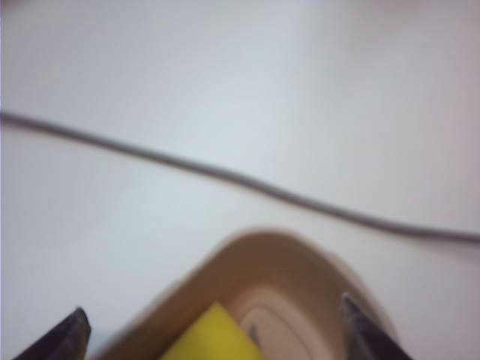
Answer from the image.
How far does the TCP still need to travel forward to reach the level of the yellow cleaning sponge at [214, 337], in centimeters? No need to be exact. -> 5
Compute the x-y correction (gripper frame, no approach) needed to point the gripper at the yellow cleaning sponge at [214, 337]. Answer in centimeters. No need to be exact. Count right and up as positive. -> [-1, -8]
